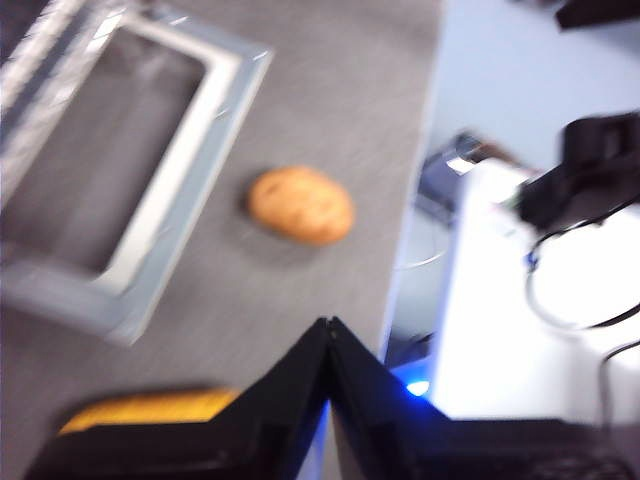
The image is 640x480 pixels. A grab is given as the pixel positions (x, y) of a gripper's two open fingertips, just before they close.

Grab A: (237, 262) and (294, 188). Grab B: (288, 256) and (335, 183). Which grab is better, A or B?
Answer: B

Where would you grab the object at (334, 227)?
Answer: [[267, 244], [314, 171]]

